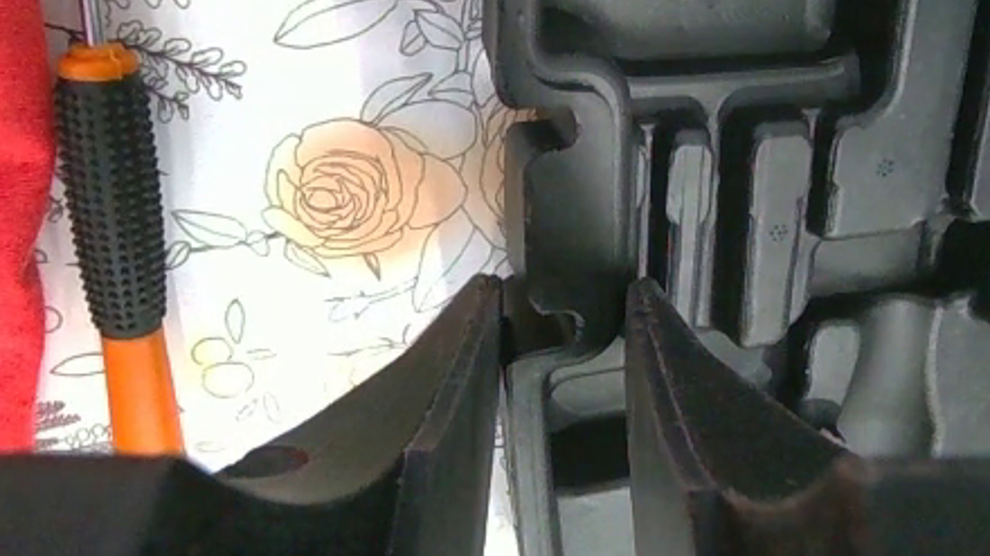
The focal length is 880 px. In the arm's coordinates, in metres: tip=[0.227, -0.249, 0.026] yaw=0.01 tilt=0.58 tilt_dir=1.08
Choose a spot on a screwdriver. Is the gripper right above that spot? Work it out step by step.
Screwdriver: at (104, 109)
Spot straight below the gripper: (559, 296)
Error right in the picture ≈ -0.066 m
Error up in the picture ≈ 0.036 m
Picture right, in the arm's axes = (cos(yaw), sin(yaw)) = (cos(0.01), sin(0.01)) = (1.000, 0.010)
Picture up, in the arm's axes = (-sin(yaw), cos(yaw)) = (-0.010, 1.000)
Move = error right * picture right + error up * picture up = -0.066 * (1.000, 0.010) + 0.036 * (-0.010, 1.000) = (-0.066, 0.035) m
Target = tip + move = (0.227, -0.249) + (-0.066, 0.035) = (0.161, -0.214) m
Distance to move = sqrt((-0.066)^2 + 0.035^2) = 0.075 m
Lined up (within 0.02 m)? 0.075 >= 0.02, so no
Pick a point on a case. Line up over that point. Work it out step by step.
Case: at (894, 16)
Spot straight below the gripper: (559, 296)
Error right in the picture ≈ 0.054 m
Error up in the picture ≈ 0.045 m
Picture right, in the arm's axes = (cos(yaw), sin(yaw)) = (cos(0.01), sin(0.01)) = (1.000, 0.010)
Picture up, in the arm's axes = (-sin(yaw), cos(yaw)) = (-0.010, 1.000)
Move = error right * picture right + error up * picture up = 0.054 * (1.000, 0.010) + 0.045 * (-0.010, 1.000) = (0.054, 0.046) m
Target = tip + move = (0.227, -0.249) + (0.054, 0.046) = (0.281, -0.203) m
Distance to move = sqrt(0.054^2 + 0.046^2) = 0.071 m
Lined up before moving (within 0.02 m)? 0.071 >= 0.02, so no
